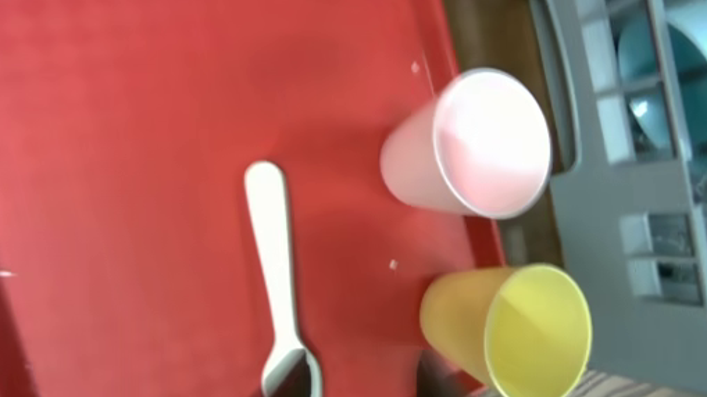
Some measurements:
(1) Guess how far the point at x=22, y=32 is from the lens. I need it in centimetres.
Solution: 23.5 centimeters
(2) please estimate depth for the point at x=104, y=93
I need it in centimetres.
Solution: 24.6 centimeters
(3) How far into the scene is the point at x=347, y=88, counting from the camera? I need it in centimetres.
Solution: 29.5 centimeters
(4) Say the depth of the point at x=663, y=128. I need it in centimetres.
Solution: 27.9 centimeters
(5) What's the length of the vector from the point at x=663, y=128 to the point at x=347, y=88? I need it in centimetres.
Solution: 20.3 centimeters
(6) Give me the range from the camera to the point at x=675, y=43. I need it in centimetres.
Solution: 26.4 centimeters
